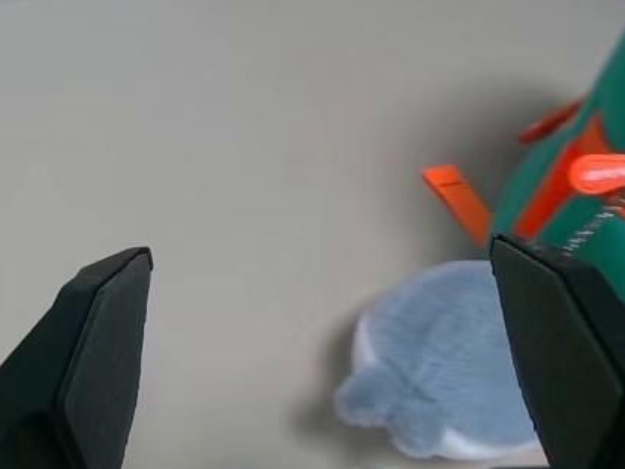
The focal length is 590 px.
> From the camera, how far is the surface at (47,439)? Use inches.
2.9
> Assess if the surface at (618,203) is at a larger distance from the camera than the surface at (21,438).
yes
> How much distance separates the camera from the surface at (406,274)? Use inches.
11.6
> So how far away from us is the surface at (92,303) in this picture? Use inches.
3.6
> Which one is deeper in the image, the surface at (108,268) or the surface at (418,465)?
surface at (418,465)
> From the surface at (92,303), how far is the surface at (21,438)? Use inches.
1.0
